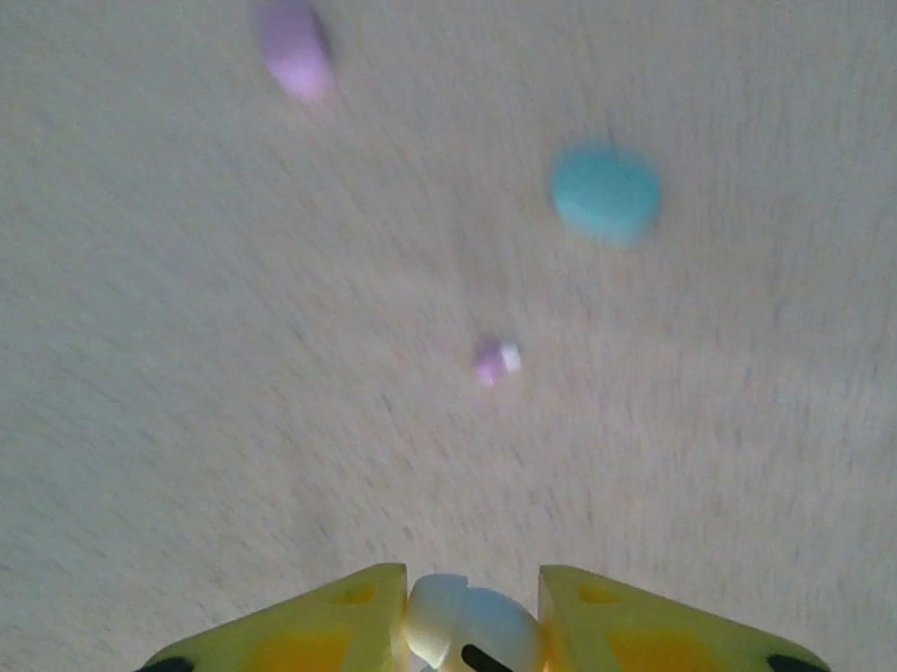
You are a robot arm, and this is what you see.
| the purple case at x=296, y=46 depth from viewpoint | 36.4 cm |
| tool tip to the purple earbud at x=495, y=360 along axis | 22.7 cm |
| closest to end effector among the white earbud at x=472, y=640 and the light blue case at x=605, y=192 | the white earbud |
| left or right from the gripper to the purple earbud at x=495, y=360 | right |
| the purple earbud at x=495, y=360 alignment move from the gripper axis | 1.3 cm right, 6.5 cm down |
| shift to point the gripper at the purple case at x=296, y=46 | 10.7 cm left, 9.1 cm up |
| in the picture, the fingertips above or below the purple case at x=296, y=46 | below |
